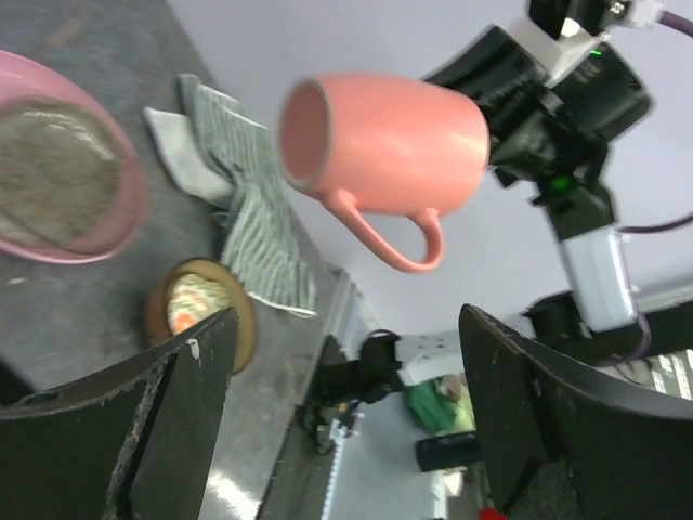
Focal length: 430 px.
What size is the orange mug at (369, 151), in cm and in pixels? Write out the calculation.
Actual size ≈ 11.7 cm
Edges: (283, 108), (465, 200)
Size in pixels = √((465 − 283)² + (200 − 108)²) = 204 px
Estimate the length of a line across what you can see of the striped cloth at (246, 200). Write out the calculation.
Actual size ≈ 36.6 cm
Edges: (214, 90), (278, 306)
Size in pixels = √((278 − 214)² + (306 − 90)²) = 225 px
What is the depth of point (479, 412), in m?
0.125
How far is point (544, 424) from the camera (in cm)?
8.3
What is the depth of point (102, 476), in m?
0.069
